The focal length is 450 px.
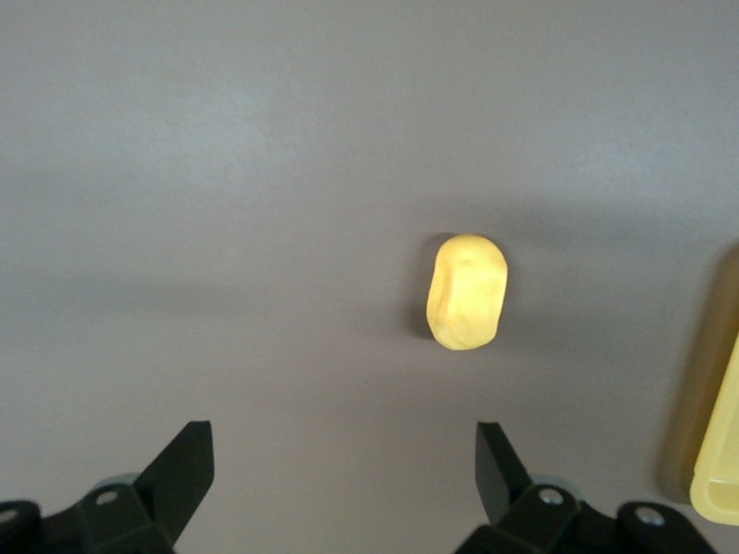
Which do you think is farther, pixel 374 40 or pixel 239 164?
pixel 239 164

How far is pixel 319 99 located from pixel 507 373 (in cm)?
27.8

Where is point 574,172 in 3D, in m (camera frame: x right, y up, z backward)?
(0.160, 0.087, -0.353)

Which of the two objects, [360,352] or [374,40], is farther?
[360,352]

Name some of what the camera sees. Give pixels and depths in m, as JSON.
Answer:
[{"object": "potato", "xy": [468, 290], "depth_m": 0.324}]

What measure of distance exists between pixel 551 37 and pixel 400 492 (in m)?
0.409

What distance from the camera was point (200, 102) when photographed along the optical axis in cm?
35.4

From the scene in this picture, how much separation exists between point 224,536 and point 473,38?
1.656 ft

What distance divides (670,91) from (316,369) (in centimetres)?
36.0

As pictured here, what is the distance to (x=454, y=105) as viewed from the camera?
34.6 centimetres

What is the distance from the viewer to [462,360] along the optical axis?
0.392m

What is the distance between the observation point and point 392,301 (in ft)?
1.257

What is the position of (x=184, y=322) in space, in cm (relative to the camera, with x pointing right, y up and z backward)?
(-16.8, -3.6, -39.6)

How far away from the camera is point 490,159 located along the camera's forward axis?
35.4 cm

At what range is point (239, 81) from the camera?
1.145 feet

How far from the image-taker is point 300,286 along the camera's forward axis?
0.384 metres

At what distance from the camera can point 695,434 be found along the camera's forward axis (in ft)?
1.301
